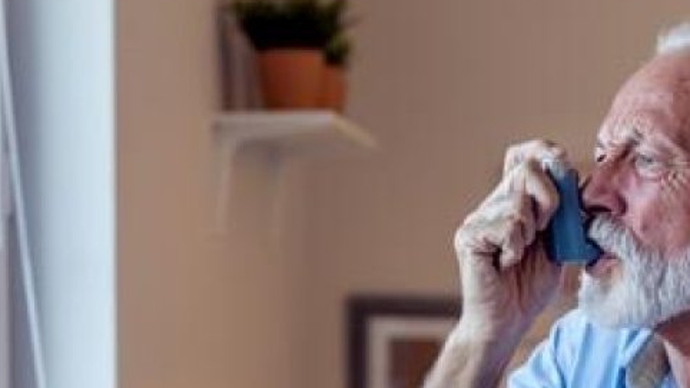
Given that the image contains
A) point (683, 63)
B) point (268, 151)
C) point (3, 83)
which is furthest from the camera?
point (268, 151)

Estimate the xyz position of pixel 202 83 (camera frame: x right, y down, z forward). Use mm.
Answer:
(-208, -161, 2243)

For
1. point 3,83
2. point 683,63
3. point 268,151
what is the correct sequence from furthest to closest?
point 268,151 → point 3,83 → point 683,63

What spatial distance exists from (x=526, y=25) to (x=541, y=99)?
149 mm

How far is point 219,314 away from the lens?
2318 mm

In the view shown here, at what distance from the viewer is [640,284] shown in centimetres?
120

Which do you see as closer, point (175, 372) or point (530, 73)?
point (175, 372)

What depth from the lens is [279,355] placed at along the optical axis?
2.74 meters

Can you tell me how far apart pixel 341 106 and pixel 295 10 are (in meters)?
0.23

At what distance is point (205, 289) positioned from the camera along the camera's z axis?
7.33 feet

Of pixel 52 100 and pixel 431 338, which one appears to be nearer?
pixel 52 100

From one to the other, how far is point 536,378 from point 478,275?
0.19 m

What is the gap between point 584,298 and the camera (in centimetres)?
124

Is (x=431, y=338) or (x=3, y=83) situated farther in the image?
(x=431, y=338)

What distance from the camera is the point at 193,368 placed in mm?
2174

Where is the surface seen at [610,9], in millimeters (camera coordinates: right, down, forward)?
(512, -355, 2926)

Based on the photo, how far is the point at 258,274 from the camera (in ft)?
8.50

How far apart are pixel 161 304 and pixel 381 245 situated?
1010 millimetres

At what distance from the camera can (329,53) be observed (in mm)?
2447

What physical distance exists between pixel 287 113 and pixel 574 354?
1.01m

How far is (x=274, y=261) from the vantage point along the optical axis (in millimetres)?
2722

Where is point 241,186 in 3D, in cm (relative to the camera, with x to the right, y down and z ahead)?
(-17, -1, 247)

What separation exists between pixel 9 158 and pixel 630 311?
941mm
